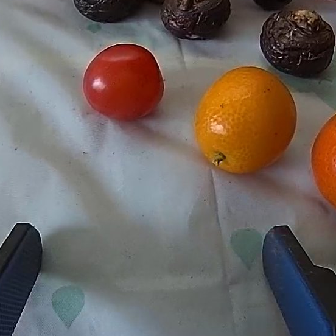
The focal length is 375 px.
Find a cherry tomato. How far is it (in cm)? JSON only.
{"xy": [123, 82], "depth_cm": 13.8}
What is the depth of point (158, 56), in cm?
17.8
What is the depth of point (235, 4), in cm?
20.5
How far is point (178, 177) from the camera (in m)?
0.138
